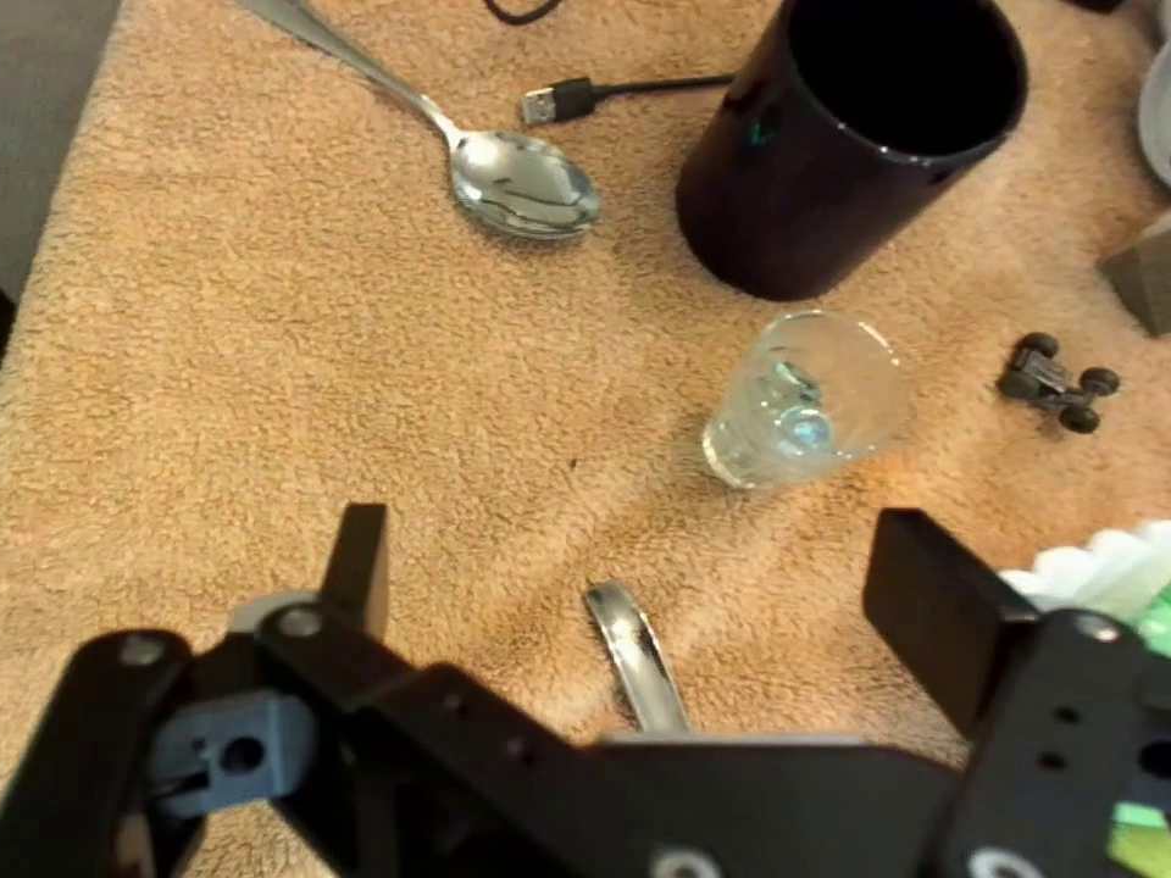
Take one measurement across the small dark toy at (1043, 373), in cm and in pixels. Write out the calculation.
True size ≈ 3.5 cm
Edge pixels: (1011, 357), (1094, 400)
Size in pixels = √((1094 - 1011)² + (400 - 357)²) = 93 px
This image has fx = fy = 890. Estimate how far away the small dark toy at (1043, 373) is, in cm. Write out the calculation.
Depth = focal length × true size / size in pixels = 890 × 3.5 / 93 = 33.5 cm
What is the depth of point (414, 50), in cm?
36.5
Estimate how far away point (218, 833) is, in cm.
27.7
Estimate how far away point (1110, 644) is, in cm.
11.1
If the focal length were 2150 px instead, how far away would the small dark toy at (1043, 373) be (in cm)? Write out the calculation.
Depth = focal length × true size / size in pixels = 2150 × 3.5 / 93 = 80.9 cm
